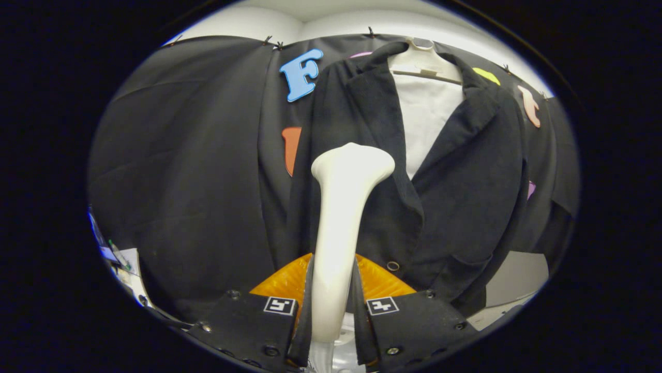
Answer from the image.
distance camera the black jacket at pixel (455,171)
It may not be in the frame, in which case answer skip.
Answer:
approx. 17.6 cm
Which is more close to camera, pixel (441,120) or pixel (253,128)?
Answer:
pixel (441,120)
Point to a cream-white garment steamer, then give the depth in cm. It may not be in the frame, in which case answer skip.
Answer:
(344,217), 13.2 cm
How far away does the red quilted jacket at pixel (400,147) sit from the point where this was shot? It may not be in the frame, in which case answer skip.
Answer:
skip
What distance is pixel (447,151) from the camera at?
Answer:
approx. 17.0 cm
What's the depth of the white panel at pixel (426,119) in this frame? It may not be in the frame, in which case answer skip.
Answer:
approx. 18.6 cm
